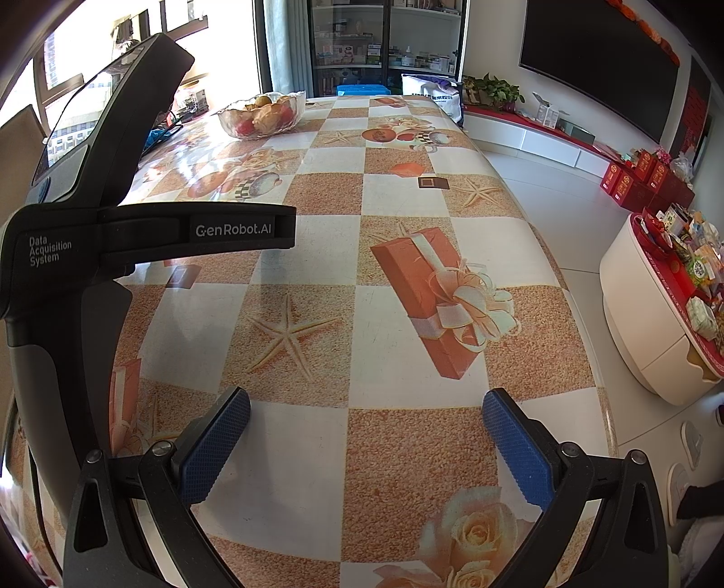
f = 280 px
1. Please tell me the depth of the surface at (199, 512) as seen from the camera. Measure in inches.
It's about 3.1 in away.
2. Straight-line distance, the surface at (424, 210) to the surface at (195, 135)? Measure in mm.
Roughly 439 mm.
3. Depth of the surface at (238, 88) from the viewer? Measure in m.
Looks like 1.024 m.
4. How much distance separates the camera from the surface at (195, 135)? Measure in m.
Close to 0.350 m.
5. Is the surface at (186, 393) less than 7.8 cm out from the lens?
No
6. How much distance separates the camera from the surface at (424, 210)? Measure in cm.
I'd estimate 18.8 cm.
